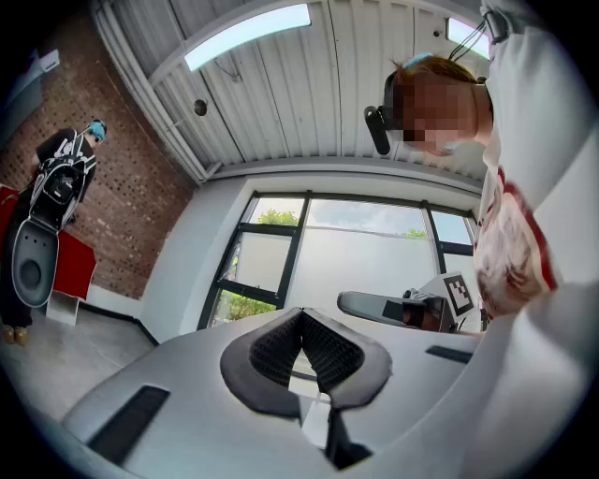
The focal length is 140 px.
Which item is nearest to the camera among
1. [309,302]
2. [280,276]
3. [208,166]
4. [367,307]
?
[367,307]

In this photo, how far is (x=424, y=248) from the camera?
141.3 cm

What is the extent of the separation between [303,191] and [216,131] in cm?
165.4

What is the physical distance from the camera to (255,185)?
7.133 feet

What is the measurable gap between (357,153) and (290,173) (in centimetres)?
96.4

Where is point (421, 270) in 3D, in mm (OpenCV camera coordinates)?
(1390, 356, 1304)

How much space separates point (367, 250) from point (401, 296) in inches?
24.93

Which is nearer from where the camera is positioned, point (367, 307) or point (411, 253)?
point (367, 307)

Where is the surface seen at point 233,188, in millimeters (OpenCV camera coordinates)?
(-1056, -811, 2018)

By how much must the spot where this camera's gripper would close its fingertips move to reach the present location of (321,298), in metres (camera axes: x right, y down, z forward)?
(0.211, 0.569, 1.297)

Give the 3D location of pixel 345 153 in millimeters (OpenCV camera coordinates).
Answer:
(611, -1168, 1682)

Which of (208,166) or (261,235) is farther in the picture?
(208,166)

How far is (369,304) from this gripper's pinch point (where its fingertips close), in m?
0.092

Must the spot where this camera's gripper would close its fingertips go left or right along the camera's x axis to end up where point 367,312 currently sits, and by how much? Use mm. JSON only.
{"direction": "right", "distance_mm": 73}

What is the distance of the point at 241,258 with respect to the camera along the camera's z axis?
1.834m

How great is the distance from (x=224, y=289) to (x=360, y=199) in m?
2.196

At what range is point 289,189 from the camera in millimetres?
2131

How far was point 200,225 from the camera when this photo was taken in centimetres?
174.8

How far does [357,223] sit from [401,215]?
0.683 meters

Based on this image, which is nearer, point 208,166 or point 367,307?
point 367,307

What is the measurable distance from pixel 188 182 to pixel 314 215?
2334mm

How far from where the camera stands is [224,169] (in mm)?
2167

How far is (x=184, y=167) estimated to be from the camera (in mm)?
1871

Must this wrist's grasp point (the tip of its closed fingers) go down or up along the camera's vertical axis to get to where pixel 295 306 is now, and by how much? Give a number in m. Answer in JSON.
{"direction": "down", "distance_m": 0.657}

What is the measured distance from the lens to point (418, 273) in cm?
130.0

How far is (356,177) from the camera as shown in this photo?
5.504 feet

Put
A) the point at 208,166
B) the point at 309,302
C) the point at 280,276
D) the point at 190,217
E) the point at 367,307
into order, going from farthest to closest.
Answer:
the point at 208,166
the point at 190,217
the point at 280,276
the point at 309,302
the point at 367,307
